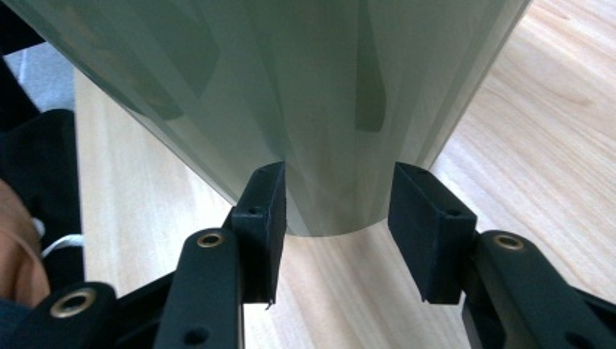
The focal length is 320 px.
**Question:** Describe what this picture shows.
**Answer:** Two dark gripper fingers are on either side of the lower end of a large, smooth, grey-green object with a rounded edge, above a pale wood-grain surface, with part of a person at the left edge.

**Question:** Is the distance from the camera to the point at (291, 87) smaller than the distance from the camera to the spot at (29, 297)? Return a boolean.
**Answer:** true

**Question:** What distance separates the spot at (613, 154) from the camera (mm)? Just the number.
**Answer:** 194

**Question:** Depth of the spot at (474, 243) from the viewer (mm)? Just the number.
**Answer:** 73

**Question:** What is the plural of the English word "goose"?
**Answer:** Geese

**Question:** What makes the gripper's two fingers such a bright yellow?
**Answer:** They aren't yellow; they're black.

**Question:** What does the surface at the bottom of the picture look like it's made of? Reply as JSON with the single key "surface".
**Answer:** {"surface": "light wood"}

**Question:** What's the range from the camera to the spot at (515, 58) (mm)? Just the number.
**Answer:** 245

